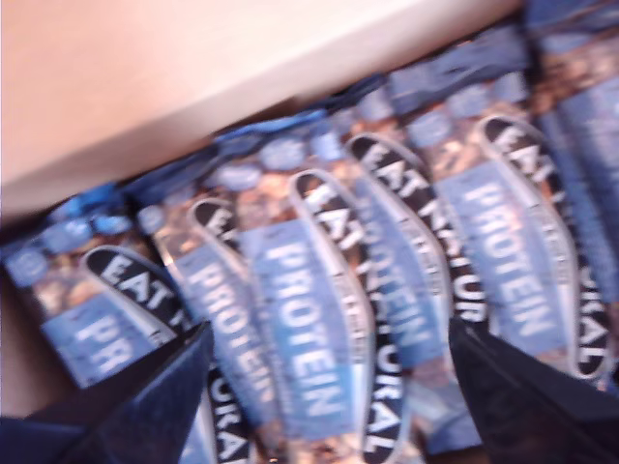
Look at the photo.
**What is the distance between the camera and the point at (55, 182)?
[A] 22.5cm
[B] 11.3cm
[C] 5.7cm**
B

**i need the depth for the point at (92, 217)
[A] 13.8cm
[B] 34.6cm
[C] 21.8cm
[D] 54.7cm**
A

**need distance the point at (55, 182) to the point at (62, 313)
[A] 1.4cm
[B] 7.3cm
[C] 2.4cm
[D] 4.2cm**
D

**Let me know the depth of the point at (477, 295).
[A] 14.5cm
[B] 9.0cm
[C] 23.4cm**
A

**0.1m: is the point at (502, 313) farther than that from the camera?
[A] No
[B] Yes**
B

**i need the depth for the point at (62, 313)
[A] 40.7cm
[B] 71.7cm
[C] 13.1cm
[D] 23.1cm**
C

